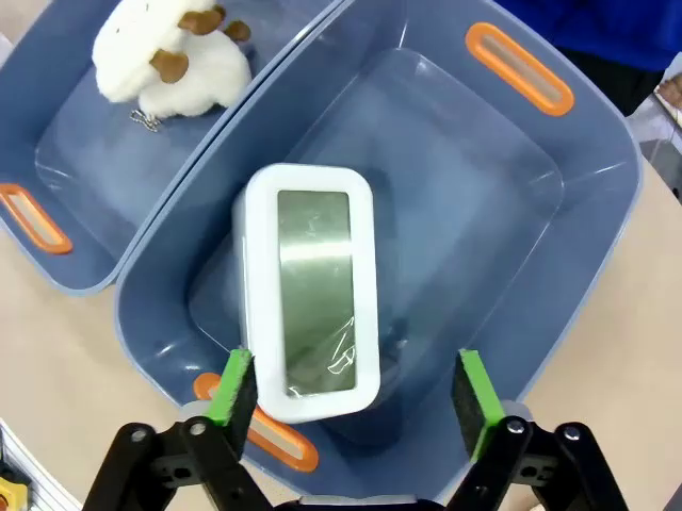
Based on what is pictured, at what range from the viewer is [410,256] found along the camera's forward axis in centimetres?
25.9

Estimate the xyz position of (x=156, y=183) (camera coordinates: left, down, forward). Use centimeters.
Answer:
(13.5, -5.8, 25.5)

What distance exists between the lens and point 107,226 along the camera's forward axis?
0.25m

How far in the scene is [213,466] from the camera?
80mm

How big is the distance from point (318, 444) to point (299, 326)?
3.30 inches

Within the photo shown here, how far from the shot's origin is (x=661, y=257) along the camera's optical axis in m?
0.27

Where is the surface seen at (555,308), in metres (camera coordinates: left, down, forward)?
(-0.119, 0.025, 0.192)

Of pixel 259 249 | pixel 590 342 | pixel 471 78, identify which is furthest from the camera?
pixel 590 342

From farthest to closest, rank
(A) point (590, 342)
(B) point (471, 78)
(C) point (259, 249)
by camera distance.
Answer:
(A) point (590, 342) > (B) point (471, 78) > (C) point (259, 249)

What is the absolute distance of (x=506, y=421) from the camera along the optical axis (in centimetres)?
9.7

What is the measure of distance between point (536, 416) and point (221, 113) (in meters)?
0.34

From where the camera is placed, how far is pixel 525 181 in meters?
0.26

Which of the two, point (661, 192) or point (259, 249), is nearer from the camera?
point (259, 249)

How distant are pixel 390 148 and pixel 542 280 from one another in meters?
0.14

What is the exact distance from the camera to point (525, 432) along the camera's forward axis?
0.297ft

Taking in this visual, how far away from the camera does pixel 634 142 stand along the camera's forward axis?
0.18m

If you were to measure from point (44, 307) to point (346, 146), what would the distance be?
28.7cm

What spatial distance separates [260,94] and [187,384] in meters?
0.15

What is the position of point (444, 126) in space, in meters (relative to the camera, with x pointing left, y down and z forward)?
(-0.074, -0.099, 0.260)

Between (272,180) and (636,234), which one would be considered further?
(636,234)

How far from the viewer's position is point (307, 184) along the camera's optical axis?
0.20 m

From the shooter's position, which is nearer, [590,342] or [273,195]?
[273,195]

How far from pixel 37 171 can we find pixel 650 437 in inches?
24.71
